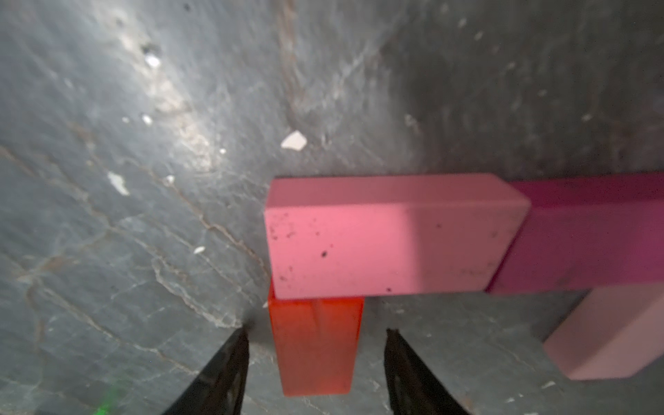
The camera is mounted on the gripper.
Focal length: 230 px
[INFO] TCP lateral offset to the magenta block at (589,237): Right 0.068 meters.
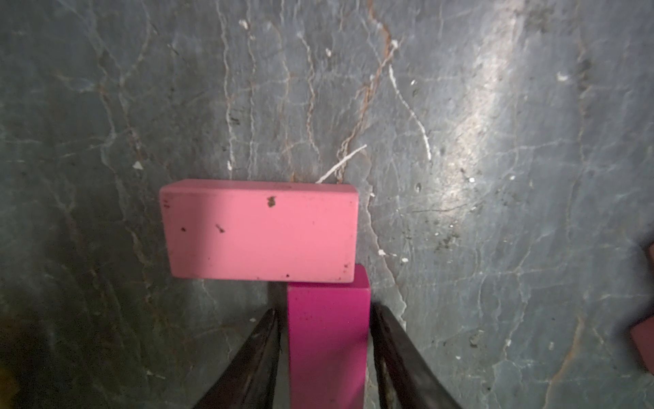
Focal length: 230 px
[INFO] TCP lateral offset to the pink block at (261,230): Left 0.020 meters.
